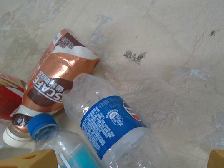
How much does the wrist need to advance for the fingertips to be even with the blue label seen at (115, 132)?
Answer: 43 mm
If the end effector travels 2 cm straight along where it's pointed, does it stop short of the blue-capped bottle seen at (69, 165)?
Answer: yes
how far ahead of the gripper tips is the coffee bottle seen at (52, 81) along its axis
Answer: 103 mm
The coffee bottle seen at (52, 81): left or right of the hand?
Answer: left
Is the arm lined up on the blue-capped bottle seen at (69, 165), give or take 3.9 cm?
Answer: no
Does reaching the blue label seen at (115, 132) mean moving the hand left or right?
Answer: left
